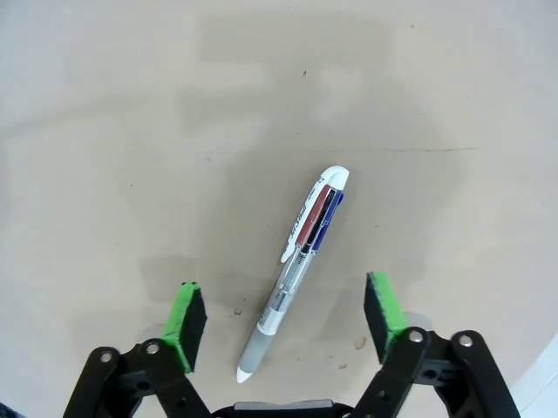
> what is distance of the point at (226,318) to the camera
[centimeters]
16.3 centimeters
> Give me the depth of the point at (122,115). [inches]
4.6 inches
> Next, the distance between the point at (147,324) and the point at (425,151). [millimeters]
172 millimeters
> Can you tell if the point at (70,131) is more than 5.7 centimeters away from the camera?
Yep
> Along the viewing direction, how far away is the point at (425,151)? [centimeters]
13.0 centimeters
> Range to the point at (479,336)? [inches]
3.3 inches
